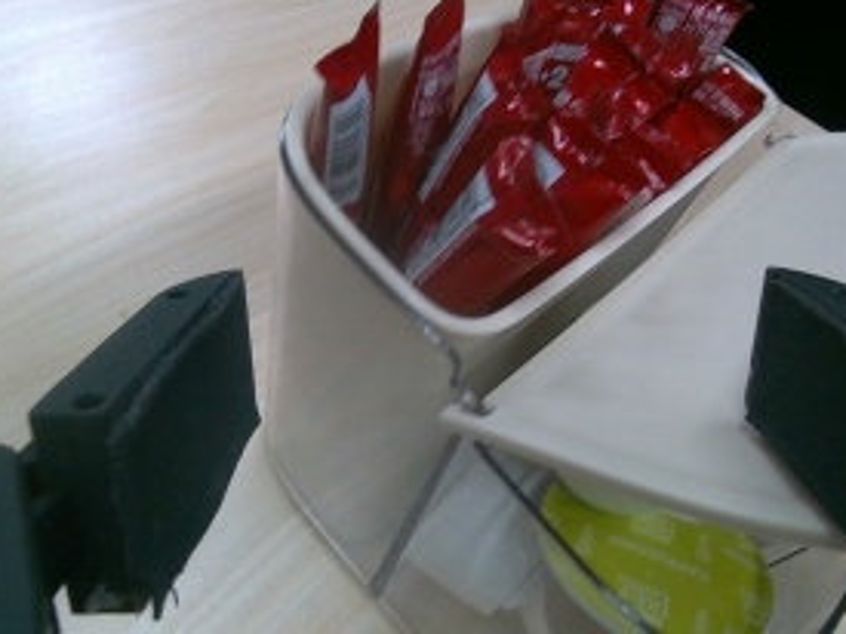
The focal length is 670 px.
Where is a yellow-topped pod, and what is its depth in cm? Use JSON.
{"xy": [653, 573], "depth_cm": 14.6}
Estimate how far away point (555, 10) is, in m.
0.185
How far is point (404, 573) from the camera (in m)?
0.190
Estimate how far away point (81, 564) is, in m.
0.065
